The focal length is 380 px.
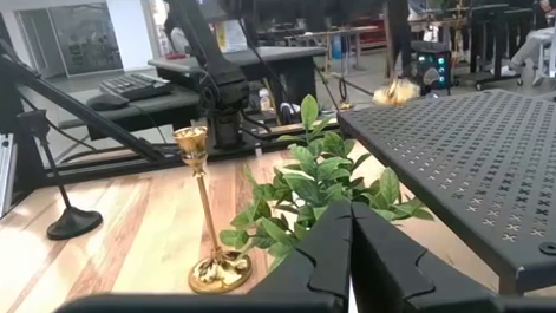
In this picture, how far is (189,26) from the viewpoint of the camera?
72.1cm

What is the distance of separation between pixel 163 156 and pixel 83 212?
0.656 feet

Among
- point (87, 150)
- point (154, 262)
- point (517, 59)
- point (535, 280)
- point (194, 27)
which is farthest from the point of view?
point (517, 59)

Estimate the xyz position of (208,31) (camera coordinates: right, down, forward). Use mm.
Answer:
(-128, -233, 728)

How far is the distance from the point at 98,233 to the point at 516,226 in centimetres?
50.0

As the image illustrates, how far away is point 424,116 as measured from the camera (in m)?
0.386

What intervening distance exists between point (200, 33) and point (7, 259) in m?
0.456

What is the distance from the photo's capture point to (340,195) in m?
0.260

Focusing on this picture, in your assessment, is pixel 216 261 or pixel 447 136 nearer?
pixel 447 136

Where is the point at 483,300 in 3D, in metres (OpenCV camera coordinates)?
(0.019, 0.014, 0.035)

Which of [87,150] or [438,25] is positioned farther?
[438,25]

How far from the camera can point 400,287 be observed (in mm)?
59

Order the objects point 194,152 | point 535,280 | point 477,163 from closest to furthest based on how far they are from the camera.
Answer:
point 535,280
point 477,163
point 194,152

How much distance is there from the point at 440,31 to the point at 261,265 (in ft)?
14.484

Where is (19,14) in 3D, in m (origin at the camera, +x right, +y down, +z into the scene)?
(-2.294, -1.266, 3.618)

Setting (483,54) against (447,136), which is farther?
(483,54)

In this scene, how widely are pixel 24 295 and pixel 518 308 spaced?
1.628 ft

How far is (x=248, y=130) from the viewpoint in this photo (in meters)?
0.767

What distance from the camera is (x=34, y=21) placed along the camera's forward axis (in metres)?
3.663

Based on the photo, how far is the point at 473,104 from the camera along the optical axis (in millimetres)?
408

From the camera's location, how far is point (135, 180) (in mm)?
696

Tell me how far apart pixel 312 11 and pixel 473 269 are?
34.5cm

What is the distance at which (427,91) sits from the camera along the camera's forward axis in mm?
3590
